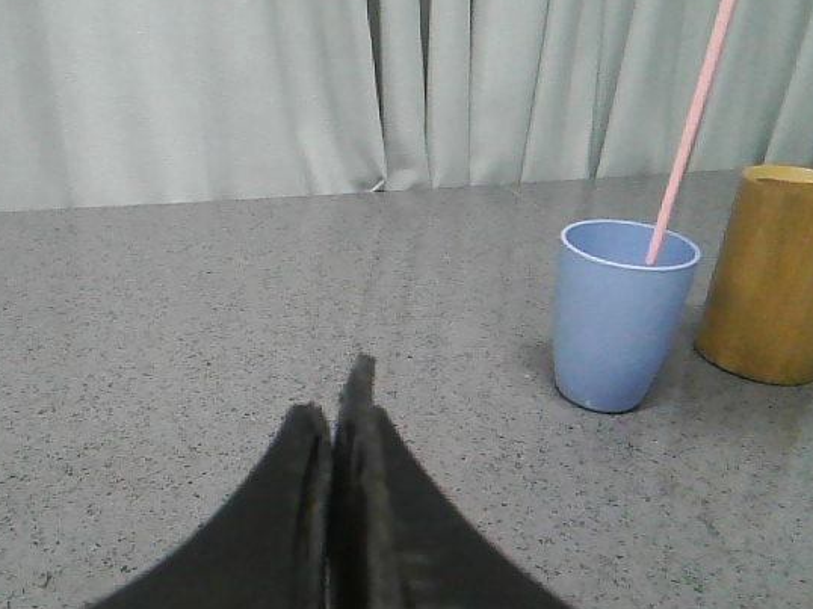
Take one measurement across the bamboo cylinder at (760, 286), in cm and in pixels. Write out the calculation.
True span ≈ 14.7 cm
Edge pixels: (760, 165), (760, 380)
Span in the image = 380 - 165 = 215 px
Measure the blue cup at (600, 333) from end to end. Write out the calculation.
True span ≈ 12.0 cm
Edge pixels: (577, 403), (638, 222)
Span in the image = √((638 - 577)² + (403 - 222)²) = 191 px
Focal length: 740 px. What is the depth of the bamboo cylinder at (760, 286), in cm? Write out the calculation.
Depth = focal length · true span / span in the image = 740 · 14.7 / 215 = 50.6 cm
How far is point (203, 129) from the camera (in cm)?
77.6
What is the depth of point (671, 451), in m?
0.435
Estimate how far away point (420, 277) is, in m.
0.648
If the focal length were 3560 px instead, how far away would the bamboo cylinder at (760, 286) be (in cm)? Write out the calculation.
Depth = focal length · true span / span in the image = 3560 · 14.7 / 215 = 243.4 cm
